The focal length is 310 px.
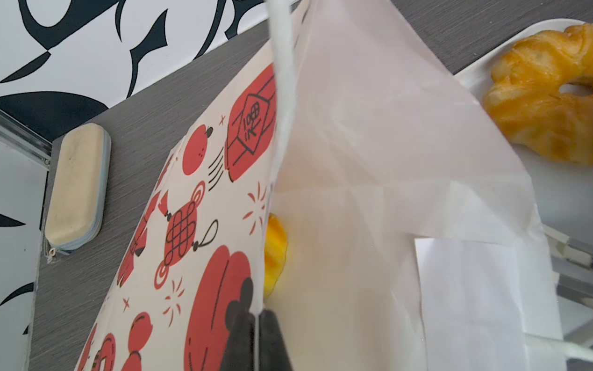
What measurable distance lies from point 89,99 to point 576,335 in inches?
26.84

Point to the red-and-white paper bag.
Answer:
[195, 185]

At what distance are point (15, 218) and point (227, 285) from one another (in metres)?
0.57

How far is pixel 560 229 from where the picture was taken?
294 millimetres

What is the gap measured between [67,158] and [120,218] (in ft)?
0.40

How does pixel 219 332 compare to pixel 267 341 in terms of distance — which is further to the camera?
pixel 219 332

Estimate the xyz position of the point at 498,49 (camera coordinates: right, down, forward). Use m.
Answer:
(0.217, -0.140, 0.363)

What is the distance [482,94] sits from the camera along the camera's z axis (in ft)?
1.16

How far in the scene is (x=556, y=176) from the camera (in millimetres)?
311

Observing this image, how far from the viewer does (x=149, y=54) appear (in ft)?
1.66

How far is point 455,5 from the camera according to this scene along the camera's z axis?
419 mm

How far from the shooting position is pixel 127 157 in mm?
454

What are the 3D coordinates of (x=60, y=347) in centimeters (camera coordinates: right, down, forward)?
(-28.2, 18.0, 35.4)

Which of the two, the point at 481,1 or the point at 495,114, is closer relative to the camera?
the point at 495,114

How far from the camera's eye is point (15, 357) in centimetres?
40.4

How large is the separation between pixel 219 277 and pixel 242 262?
0.01m

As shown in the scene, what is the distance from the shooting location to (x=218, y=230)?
4.89 inches

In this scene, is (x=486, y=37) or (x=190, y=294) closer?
(x=190, y=294)
